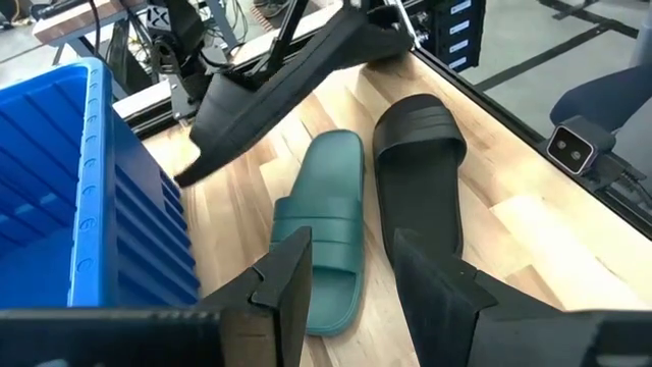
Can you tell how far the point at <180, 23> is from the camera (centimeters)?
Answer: Roughly 51.0 centimeters from the viewpoint.
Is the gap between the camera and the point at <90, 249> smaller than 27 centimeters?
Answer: Yes
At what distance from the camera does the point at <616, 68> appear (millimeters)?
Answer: The point at <616, 68> sits about 1622 millimeters away.
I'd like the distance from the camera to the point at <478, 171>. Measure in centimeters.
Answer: 39.3 centimeters or so.
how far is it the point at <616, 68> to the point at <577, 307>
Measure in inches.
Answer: They're about 76.1 inches apart.
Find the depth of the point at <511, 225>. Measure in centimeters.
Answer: That's 34.3 centimeters.
